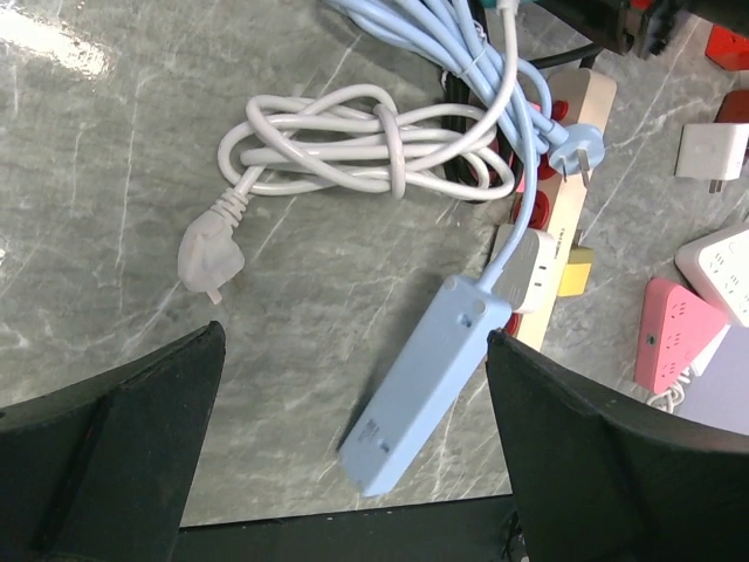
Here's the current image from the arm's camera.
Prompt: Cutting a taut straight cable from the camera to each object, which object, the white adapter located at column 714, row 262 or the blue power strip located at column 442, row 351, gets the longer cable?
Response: The white adapter

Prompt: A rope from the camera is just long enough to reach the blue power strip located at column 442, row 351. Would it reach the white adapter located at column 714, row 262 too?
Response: No

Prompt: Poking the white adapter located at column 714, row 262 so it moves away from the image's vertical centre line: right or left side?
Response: Left

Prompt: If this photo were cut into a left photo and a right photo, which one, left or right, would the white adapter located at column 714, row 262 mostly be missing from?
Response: Left

